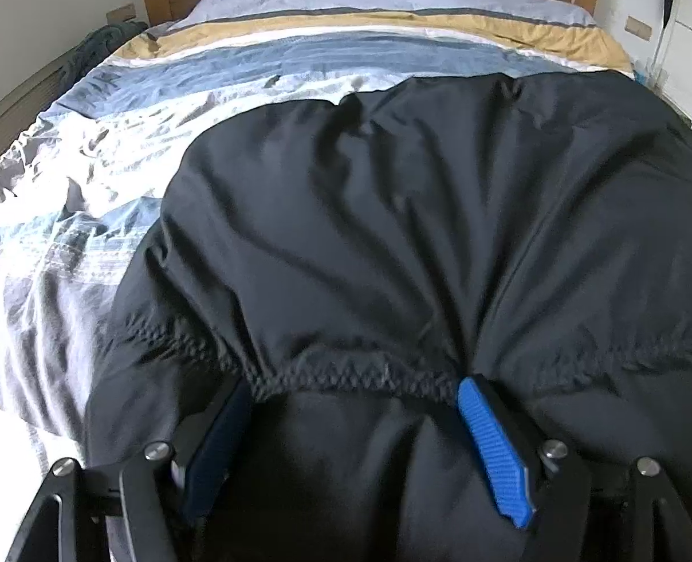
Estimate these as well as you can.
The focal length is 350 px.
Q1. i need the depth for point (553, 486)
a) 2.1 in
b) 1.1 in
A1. a

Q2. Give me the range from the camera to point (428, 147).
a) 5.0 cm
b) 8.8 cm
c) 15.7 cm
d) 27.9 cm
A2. c

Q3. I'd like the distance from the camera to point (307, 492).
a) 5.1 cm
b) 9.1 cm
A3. b

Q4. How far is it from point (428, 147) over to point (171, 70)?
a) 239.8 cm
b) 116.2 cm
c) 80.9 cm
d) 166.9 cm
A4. c

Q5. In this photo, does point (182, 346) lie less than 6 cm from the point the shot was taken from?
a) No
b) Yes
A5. a

